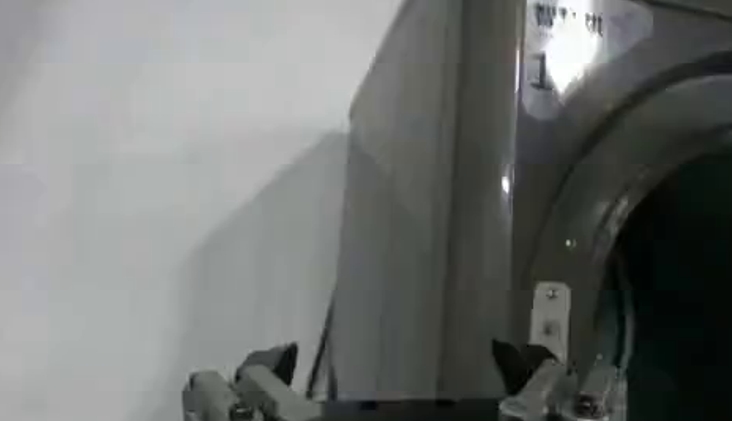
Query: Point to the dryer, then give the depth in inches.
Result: 407,219, 22.0 in
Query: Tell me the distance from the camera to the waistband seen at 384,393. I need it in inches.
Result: Waistband not found
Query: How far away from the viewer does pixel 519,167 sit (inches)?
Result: 17.0 in
